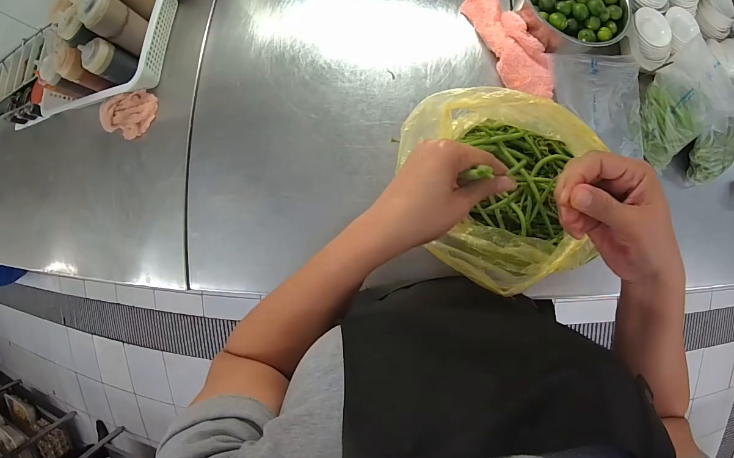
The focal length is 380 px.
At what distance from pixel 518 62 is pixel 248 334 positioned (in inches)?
19.62

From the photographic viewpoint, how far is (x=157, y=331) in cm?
174.5

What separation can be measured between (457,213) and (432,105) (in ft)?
0.40

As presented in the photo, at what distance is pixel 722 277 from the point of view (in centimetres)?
52.2

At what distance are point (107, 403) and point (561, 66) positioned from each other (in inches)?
109.30

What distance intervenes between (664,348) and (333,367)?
298 millimetres

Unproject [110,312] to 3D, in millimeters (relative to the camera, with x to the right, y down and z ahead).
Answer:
(-1468, 442, 1706)

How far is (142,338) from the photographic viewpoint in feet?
5.60

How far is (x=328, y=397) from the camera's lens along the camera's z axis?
221 millimetres

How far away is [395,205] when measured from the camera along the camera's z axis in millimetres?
296

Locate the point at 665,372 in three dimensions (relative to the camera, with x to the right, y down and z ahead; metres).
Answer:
(0.282, 0.144, 0.260)

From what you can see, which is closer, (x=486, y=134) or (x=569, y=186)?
(x=569, y=186)

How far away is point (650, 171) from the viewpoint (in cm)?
22.1

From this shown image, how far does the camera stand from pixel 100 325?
1.73 metres

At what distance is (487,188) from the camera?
0.31 metres

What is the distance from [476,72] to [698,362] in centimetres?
191.2

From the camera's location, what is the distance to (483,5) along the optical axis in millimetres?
493

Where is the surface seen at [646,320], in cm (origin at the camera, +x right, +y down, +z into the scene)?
(24.8, 8.5, 26.2)

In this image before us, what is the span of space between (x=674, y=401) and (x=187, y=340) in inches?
75.68
